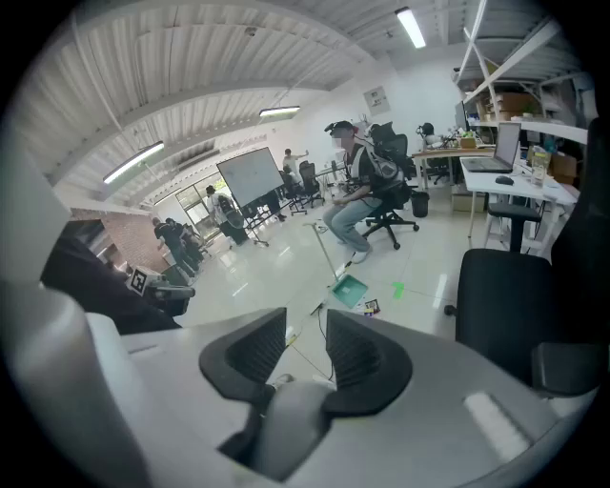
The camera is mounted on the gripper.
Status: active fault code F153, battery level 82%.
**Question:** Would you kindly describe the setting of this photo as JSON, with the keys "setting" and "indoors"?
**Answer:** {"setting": "open workspace or workshop", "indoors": true}

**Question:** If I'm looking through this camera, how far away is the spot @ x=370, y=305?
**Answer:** 0.98 metres

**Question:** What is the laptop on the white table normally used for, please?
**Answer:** Computing tasks

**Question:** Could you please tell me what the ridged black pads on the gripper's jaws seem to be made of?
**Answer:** Rubber or soft plastic

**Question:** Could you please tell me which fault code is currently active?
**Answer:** F153

